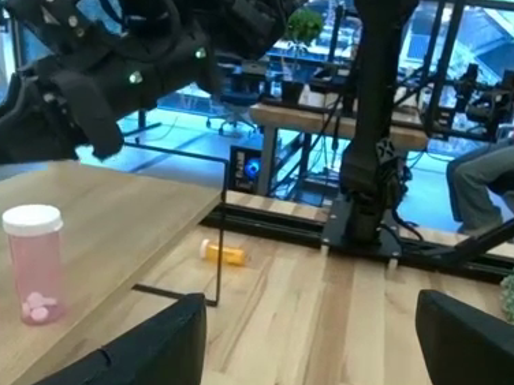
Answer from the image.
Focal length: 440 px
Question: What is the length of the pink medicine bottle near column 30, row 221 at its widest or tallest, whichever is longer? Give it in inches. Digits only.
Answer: 2.5

